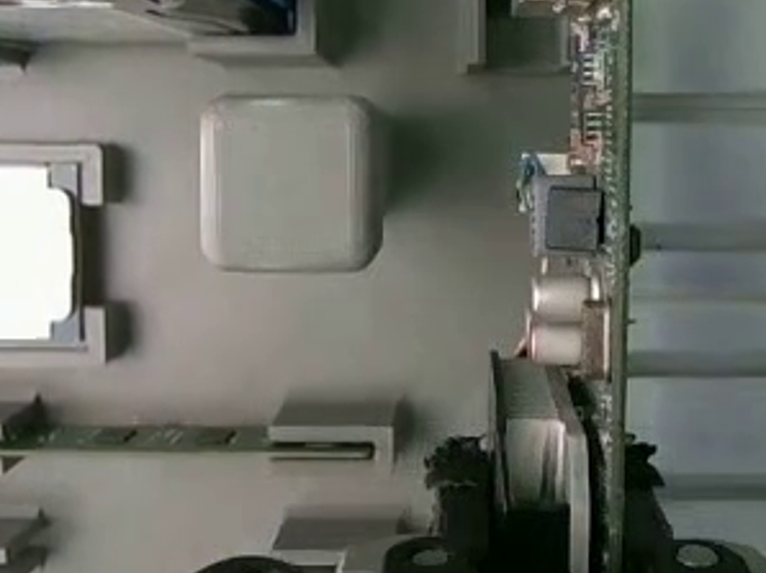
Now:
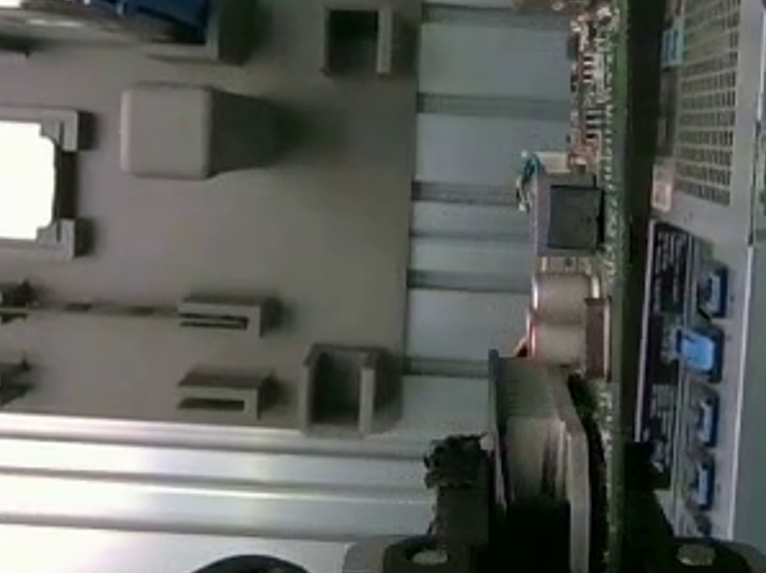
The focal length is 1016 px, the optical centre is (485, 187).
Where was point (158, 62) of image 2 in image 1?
[219, 67]
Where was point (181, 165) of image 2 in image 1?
[322, 250]
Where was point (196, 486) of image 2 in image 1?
out of view
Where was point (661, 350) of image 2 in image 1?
out of view
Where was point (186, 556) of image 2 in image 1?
out of view
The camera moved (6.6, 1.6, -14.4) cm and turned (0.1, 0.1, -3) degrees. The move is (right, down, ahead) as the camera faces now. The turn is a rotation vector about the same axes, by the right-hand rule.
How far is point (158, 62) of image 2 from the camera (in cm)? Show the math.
Same point in image 1: (219, 67)
Lens distortion: small
Corrected for the turn = (219, 67) rotated by (-0.1, -0.1, 3) degrees = (224, 55)
Shift in x = 224 - 158 = 66 px
Pixels from centre = 224 - 485 = -261 px
Depth = (focal length × move right - pixels from centre × move ahead) / shift = (1016 × 6.6 - (-261) × (-14.4)) / 66 = (6705.6 - 3758.4) / 66 = 2947.2 / 66 = 44.7 cm
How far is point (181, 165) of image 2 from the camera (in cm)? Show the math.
Same point in image 1: (322, 250)
Lens distortion: small
Corrected for the turn = (322, 250) rotated by (-0.1, -0.1, 3) degrees = (317, 243)
Shift in x = 317 - 181 = 136 px
Pixels from centre = 317 - 485 = -168 px
Depth = (focal length × move right - pixels from centre × move ahead) / shift = (1016 × 6.6 - (-168) × (-14.4)) / 136 = (6705.6 - 2419.2) / 136 = 4286.4 / 136 = 31.5 cm
